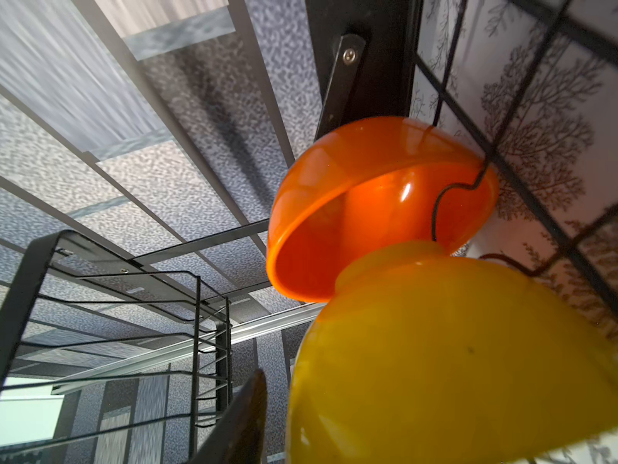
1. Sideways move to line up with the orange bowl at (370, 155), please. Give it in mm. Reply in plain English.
Relative to the jaws, the side-to-side position of the orange bowl at (370, 155) is 17 mm right.
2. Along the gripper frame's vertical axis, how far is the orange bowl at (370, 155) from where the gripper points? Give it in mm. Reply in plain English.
In the tool frame, the vertical correction needed to align with the orange bowl at (370, 155) is 70 mm up.
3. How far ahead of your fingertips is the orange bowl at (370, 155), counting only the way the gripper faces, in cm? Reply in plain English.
Only counting the approach direction, the orange bowl at (370, 155) is forward of the fingertip plane by 2.9 cm.
